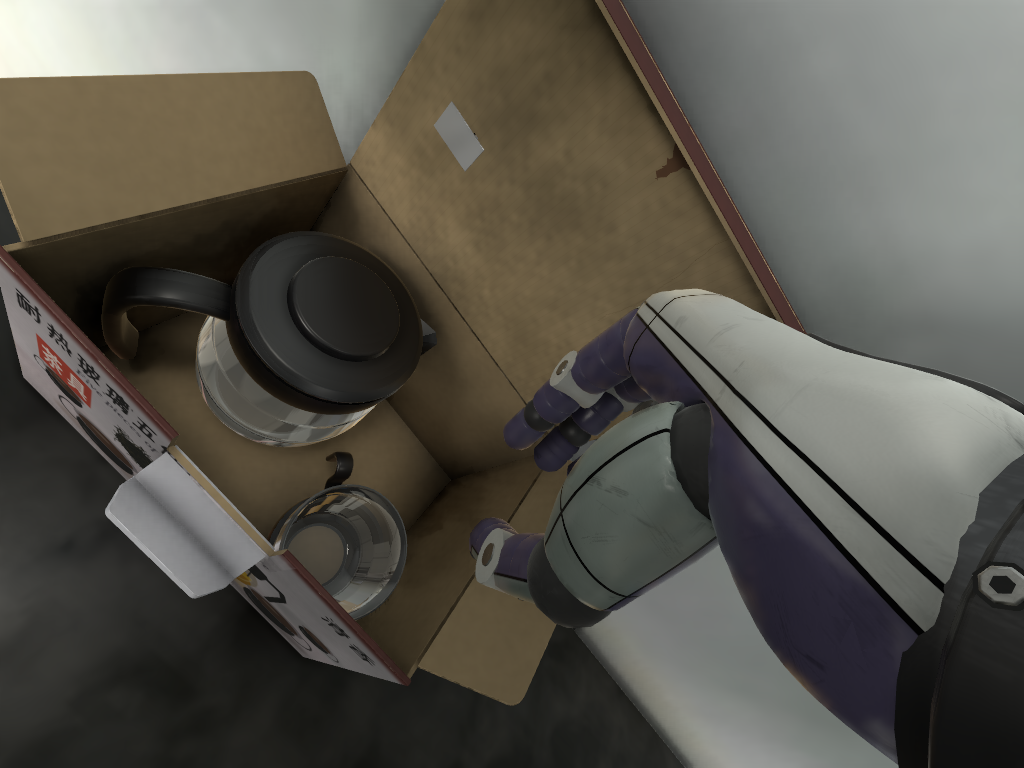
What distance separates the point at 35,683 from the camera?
0.626ft

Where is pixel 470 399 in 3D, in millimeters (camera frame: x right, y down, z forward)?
(-28, 10, 297)

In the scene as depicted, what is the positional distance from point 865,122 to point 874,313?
69 mm

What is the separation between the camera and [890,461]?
0.051 meters

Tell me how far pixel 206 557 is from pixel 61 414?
13.1 cm

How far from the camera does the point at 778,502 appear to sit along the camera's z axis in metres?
0.057

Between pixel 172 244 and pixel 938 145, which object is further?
pixel 172 244

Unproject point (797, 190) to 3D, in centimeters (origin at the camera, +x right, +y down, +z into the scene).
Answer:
(10.6, -7.2, 16.4)

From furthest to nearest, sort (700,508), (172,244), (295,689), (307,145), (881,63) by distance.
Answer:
(295,689) > (307,145) > (172,244) > (881,63) > (700,508)

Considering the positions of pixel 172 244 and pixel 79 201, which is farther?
pixel 172 244

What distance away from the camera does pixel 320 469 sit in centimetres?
29.5

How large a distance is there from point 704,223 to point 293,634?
0.917 ft

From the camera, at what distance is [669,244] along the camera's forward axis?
181 millimetres

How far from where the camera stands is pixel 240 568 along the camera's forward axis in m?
0.175

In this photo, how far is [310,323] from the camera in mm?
202

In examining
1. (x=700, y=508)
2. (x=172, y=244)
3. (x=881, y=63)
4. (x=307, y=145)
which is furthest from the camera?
(x=307, y=145)

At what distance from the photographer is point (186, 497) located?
168 mm

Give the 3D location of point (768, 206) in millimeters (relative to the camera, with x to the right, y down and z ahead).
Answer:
(99, -69, 171)

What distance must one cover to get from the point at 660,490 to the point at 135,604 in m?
0.270

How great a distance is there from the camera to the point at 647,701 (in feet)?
1.391

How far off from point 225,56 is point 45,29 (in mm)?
199

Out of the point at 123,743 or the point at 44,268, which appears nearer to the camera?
the point at 44,268

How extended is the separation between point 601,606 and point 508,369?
0.598 ft
